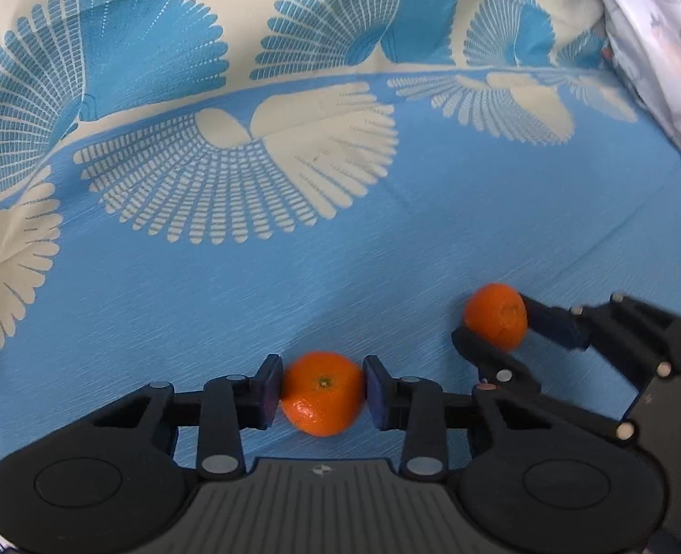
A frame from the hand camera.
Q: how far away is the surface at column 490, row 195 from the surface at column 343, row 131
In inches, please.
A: Approximately 4.9 in.
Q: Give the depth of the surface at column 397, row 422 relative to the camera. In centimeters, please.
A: Approximately 10.2 cm.
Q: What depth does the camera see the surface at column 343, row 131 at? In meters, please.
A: Approximately 0.263 m.
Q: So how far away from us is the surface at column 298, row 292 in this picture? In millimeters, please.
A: Approximately 187 mm.
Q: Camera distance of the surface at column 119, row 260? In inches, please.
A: Approximately 7.5 in.
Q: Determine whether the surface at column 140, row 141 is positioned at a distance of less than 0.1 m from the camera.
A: No.
